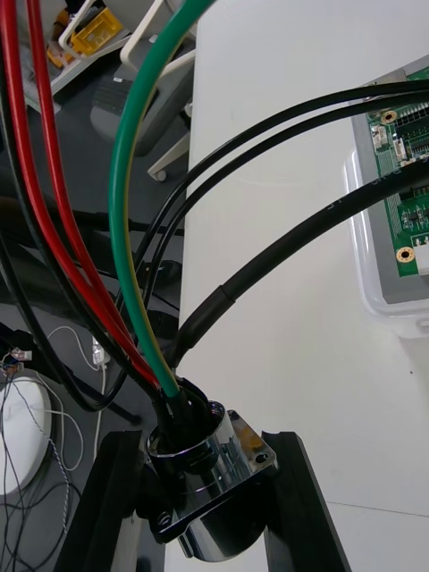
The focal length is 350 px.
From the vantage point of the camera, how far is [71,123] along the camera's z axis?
261.8 cm

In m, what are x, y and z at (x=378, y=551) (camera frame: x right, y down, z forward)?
(0.129, 0.206, 0.267)

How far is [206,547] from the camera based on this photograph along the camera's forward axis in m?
0.09

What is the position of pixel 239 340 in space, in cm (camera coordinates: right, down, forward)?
(3.2, 6.4, 40.0)

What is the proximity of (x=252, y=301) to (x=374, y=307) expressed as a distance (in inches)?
7.49

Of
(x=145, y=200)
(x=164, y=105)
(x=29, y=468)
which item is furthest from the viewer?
(x=145, y=200)

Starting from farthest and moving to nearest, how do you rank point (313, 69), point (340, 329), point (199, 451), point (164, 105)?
point (164, 105) > point (313, 69) > point (340, 329) > point (199, 451)

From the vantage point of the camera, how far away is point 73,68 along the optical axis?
2.52 meters

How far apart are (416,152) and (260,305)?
0.23 meters

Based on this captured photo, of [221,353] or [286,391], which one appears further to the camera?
[221,353]

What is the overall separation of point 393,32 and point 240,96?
215 millimetres

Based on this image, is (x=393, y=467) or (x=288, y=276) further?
(x=288, y=276)

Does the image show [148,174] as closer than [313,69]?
No

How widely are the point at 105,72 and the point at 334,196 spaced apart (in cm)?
279.5

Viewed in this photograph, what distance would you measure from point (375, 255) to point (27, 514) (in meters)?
1.79

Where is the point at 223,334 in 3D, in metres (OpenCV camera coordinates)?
(0.015, 0.059, 0.415)

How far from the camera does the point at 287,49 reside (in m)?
0.52

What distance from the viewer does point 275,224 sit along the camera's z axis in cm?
42.7

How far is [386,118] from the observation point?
0.726 ft

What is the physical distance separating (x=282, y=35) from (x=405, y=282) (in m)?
0.52

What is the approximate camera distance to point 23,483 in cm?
141.7

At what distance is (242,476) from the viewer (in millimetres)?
85

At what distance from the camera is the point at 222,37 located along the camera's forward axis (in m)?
0.63
